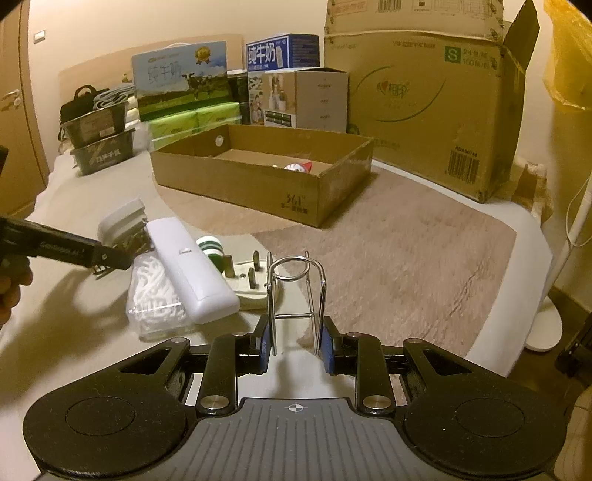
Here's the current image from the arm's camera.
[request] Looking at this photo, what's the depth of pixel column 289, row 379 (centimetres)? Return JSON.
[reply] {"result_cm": 17.9}
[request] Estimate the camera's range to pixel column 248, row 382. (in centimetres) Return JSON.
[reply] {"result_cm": 17.7}
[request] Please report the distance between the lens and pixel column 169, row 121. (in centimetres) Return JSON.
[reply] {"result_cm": 60.5}
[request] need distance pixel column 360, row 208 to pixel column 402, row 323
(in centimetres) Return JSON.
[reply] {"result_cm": 19.8}
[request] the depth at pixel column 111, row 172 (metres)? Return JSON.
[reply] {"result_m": 0.572}
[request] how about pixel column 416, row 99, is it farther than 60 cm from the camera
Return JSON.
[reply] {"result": false}
